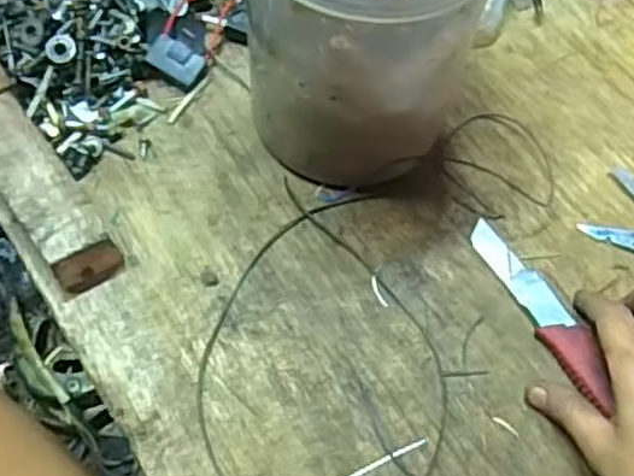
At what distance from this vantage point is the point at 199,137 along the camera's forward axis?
0.518 meters

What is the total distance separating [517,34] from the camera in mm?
565

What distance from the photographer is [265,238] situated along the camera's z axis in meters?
0.489

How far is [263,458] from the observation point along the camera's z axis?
17.10 inches

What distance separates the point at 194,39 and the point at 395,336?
9.31 inches

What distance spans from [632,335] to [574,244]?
99 millimetres

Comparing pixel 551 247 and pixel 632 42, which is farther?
pixel 632 42

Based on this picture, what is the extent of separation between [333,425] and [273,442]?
0.112 ft

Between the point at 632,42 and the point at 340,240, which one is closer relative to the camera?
the point at 340,240

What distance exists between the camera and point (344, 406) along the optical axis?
1.470 feet

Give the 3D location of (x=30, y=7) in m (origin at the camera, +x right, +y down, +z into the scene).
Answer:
(-0.183, -0.148, 0.496)

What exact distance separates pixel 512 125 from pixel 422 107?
0.387ft

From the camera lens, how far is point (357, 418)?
0.446m

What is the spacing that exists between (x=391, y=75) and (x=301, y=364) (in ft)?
0.559

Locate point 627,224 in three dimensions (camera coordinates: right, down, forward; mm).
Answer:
(195, -9, 501)

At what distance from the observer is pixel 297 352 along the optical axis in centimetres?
46.0

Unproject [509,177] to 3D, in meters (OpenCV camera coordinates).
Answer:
(0.124, -0.040, 0.512)

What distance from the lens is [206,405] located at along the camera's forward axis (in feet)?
1.460

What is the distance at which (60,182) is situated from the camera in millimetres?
459

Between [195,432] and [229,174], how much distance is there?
161mm
